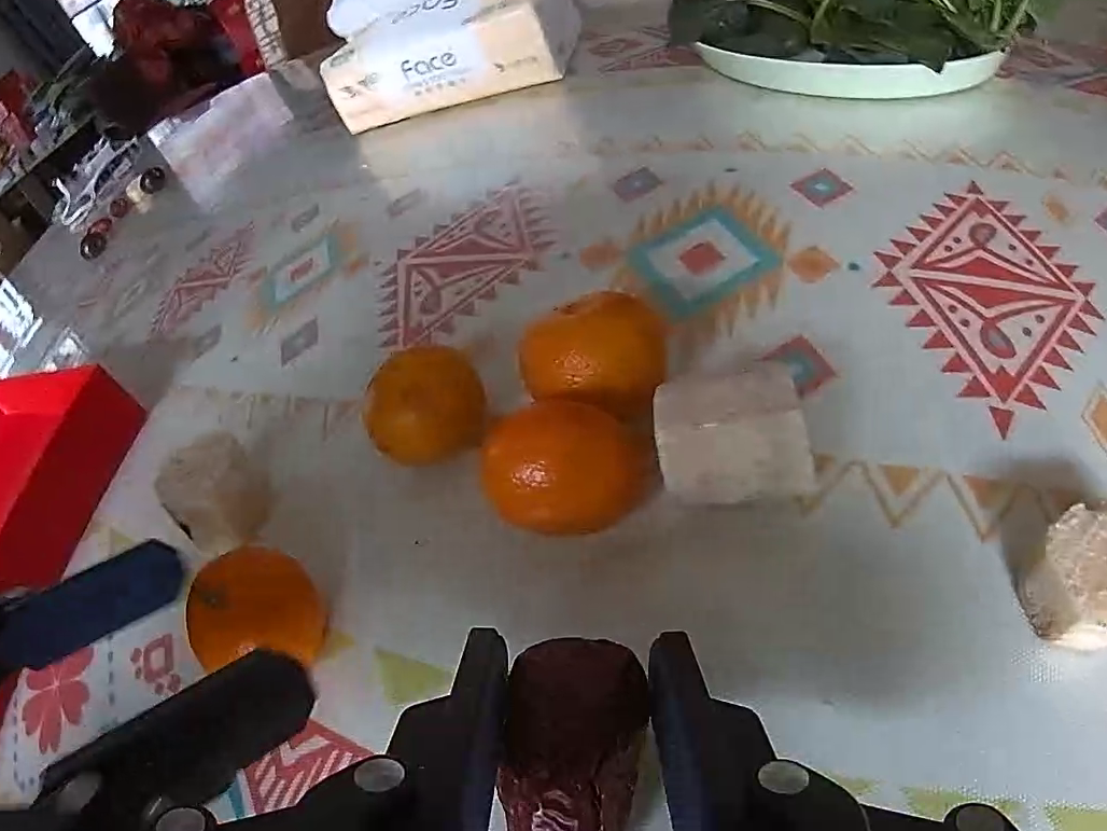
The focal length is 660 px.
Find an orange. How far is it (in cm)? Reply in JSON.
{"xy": [421, 398], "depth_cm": 16.1}
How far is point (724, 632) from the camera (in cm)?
13.3
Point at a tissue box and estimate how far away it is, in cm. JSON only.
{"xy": [470, 42], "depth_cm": 29.6}
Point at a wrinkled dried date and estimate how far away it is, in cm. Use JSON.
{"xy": [577, 694], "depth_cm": 10.7}
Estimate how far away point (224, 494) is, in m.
0.179
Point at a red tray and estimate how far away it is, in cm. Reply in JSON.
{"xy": [20, 504], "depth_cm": 19.6}
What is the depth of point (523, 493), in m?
0.139
